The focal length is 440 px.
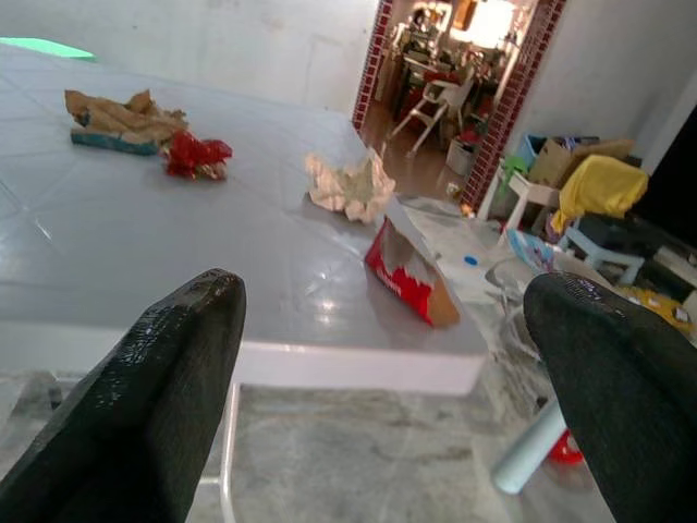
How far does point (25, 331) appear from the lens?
0.265 m

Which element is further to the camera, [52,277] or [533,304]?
[52,277]

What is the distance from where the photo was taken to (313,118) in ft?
3.007

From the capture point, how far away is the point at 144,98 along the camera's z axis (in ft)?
1.983

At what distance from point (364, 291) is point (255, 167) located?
11.32 inches

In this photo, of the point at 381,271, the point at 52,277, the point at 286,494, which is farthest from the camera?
the point at 286,494

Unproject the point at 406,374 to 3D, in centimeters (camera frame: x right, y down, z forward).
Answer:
(4.4, 8.8, 33.0)

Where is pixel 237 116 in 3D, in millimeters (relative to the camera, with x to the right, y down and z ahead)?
(-199, -254, 809)

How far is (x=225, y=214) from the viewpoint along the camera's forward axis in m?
0.454

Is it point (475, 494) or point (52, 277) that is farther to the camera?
point (475, 494)

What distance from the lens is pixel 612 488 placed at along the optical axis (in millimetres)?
74

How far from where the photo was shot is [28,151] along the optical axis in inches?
18.46

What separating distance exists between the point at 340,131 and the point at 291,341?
644 millimetres

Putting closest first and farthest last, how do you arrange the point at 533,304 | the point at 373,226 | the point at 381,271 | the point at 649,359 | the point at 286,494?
the point at 649,359
the point at 533,304
the point at 381,271
the point at 373,226
the point at 286,494

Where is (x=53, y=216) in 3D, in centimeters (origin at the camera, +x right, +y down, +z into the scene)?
(-24.7, -3.3, 37.3)

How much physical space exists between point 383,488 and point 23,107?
0.997 meters

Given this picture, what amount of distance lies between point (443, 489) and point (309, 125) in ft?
2.920

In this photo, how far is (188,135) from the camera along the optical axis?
1.633 ft

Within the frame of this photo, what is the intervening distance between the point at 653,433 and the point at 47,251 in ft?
1.243

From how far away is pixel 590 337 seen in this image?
77mm

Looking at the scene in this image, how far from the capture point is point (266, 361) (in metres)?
0.304

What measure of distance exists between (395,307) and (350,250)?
3.87 inches

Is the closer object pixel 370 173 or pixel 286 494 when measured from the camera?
pixel 370 173
